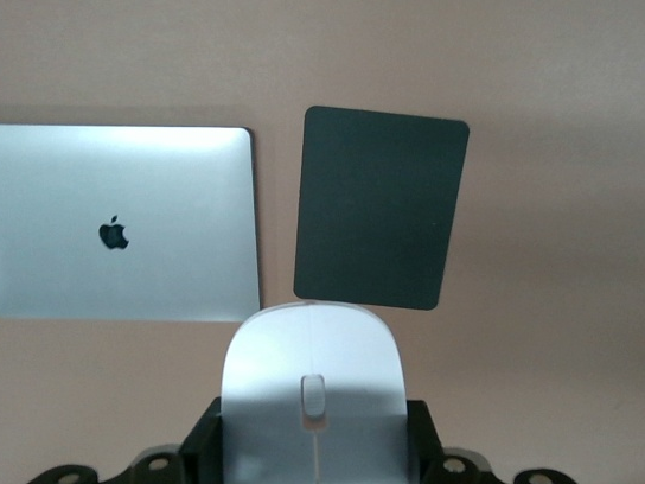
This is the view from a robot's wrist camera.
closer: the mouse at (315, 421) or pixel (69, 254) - the mouse at (315, 421)
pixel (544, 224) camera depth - 48 cm
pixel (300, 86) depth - 45 cm
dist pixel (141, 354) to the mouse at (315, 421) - 47 cm
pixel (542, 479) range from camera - 10 cm
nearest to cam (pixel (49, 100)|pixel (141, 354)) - pixel (49, 100)
